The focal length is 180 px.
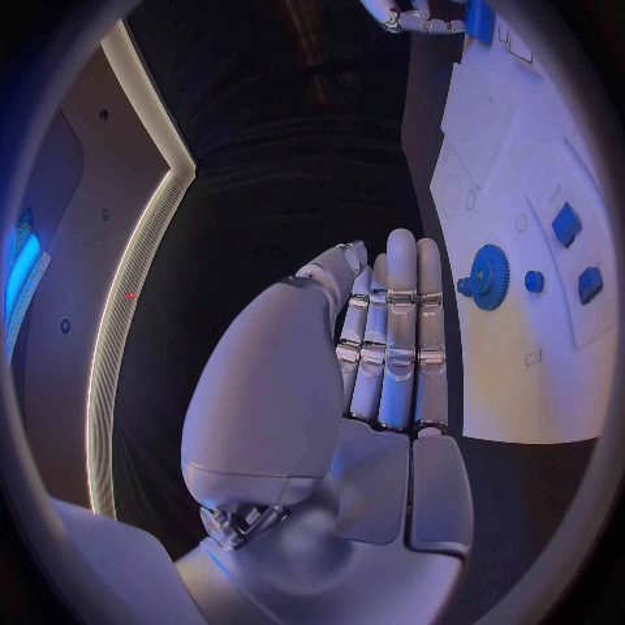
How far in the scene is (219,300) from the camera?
88.0 centimetres

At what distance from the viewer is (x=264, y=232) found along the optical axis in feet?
2.98

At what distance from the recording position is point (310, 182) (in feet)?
2.98

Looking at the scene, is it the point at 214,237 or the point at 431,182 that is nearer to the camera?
the point at 431,182

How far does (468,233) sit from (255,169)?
130.6 cm

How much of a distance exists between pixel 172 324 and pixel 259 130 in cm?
131.1

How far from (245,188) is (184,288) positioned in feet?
2.24

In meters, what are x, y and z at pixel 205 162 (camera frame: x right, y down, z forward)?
(-1.137, -1.250, 1.370)

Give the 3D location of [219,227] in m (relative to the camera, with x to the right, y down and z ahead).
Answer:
(-0.637, -0.458, 1.029)

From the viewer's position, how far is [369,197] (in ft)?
2.62

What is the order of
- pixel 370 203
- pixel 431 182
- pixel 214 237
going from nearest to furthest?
pixel 431 182 → pixel 370 203 → pixel 214 237

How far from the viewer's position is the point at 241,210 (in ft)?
3.30

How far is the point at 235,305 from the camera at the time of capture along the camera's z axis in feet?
2.78

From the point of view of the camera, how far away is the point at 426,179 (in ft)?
1.05

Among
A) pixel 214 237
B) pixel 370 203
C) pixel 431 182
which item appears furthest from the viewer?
pixel 214 237

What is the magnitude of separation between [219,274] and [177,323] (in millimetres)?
401

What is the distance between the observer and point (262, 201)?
3.195ft

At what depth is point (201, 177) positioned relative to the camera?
131.5 centimetres

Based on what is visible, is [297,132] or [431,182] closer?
[431,182]

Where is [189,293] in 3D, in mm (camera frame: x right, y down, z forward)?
(-798, -99, 959)

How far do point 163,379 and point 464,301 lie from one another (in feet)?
4.67

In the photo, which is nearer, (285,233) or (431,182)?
(431,182)

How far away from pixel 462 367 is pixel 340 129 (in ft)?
4.01
